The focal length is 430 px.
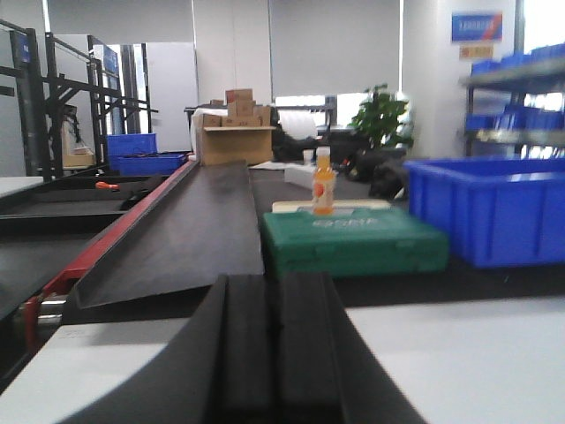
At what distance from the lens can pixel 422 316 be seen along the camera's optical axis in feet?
2.471

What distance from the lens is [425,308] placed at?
786 mm

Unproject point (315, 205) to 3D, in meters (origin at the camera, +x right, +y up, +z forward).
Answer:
(0.129, -0.036, 1.310)

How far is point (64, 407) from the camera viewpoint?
53.3 centimetres

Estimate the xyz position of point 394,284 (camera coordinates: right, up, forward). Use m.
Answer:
(0.229, -0.173, 0.826)

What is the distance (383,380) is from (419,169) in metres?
1.011

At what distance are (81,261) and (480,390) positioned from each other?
810mm

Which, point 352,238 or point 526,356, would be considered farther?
point 352,238

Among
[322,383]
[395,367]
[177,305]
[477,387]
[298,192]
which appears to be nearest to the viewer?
[322,383]

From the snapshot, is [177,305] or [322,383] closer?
[322,383]

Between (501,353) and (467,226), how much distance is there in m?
0.295

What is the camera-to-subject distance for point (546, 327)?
2.311 feet

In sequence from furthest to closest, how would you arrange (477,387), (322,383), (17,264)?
(17,264) > (477,387) > (322,383)

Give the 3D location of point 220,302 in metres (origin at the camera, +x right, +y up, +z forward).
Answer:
(-0.013, -0.027, 0.107)

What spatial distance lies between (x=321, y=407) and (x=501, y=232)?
890 millimetres

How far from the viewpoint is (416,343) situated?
665 millimetres

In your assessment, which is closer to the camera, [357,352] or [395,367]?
[357,352]

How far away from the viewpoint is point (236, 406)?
7.9 cm

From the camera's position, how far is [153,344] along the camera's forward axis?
2.235 ft

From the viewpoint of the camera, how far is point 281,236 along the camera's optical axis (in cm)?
85.5

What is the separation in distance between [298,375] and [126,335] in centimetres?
70.2

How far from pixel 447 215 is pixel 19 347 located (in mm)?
873

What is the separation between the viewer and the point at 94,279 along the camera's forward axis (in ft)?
2.548
